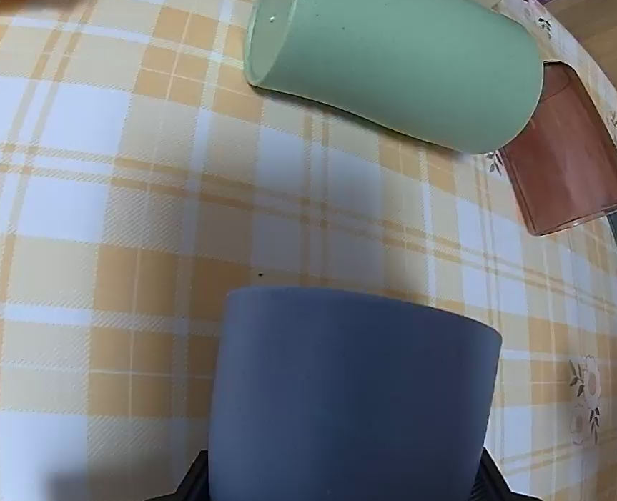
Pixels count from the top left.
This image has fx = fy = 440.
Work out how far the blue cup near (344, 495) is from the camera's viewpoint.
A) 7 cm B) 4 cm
A
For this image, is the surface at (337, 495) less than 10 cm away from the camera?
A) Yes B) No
A
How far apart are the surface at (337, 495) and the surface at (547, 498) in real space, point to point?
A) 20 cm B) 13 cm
A
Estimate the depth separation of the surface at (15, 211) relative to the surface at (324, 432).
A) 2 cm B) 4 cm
B
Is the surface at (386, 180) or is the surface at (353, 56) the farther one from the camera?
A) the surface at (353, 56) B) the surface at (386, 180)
B
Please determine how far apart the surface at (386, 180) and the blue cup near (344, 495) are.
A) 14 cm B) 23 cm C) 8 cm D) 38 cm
A
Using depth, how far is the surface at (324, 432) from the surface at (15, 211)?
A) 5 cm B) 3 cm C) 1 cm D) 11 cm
D
